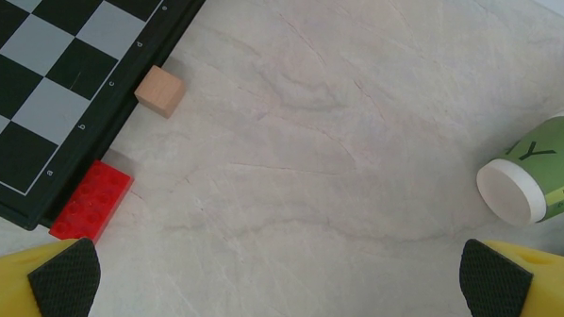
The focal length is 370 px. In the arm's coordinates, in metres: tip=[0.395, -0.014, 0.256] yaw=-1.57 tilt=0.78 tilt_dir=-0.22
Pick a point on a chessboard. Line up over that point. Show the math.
Chessboard: at (65, 15)
Where the gripper would land: (219, 243)
Gap right in the image ≈ -0.134 m
Gap up in the image ≈ 0.177 m
Image right, in the arm's axes = (cos(yaw), sin(yaw)) = (cos(-1.57), sin(-1.57)) = (0.001, -1.000)
Image up, in the arm's axes = (-sin(yaw), cos(yaw)) = (1.000, 0.001)
Move = gap right * image right + gap up * image up = -0.134 * (0.001, -1.000) + 0.177 * (1.000, 0.001) = (0.177, 0.134) m
Goal = tip + move = (0.395, -0.014) + (0.177, 0.134) = (0.572, 0.120) m
Distance to move = sqrt(0.177^2 + 0.134^2) = 0.222 m
Lined up before moving (within 0.02 m)? 0.222 >= 0.02, so no
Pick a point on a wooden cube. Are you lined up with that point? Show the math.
Wooden cube: at (160, 91)
Where the gripper would land: (219, 243)
Gap right in the image ≈ -0.055 m
Gap up in the image ≈ 0.120 m
Image right, in the arm's axes = (cos(yaw), sin(yaw)) = (cos(-1.57), sin(-1.57)) = (0.001, -1.000)
Image up, in the arm's axes = (-sin(yaw), cos(yaw)) = (1.000, 0.001)
Move = gap right * image right + gap up * image up = -0.055 * (0.001, -1.000) + 0.120 * (1.000, 0.001) = (0.120, 0.055) m
Goal = tip + move = (0.395, -0.014) + (0.120, 0.055) = (0.515, 0.041) m
Distance to move = sqrt(0.120^2 + 0.055^2) = 0.132 m
Lined up (within 0.02 m)? 0.132 >= 0.02, so no
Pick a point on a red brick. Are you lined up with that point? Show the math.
Red brick: at (91, 201)
Where the gripper would land: (219, 243)
Gap right in the image ≈ -0.102 m
Gap up in the image ≈ 0.032 m
Image right, in the arm's axes = (cos(yaw), sin(yaw)) = (cos(-1.57), sin(-1.57)) = (0.001, -1.000)
Image up, in the arm's axes = (-sin(yaw), cos(yaw)) = (1.000, 0.001)
Move = gap right * image right + gap up * image up = -0.102 * (0.001, -1.000) + 0.032 * (1.000, 0.001) = (0.032, 0.102) m
Goal = tip + move = (0.395, -0.014) + (0.032, 0.102) = (0.427, 0.088) m
Distance to move = sqrt(0.032^2 + 0.102^2) = 0.107 m
Lined up (within 0.02 m)? 0.107 >= 0.02, so no
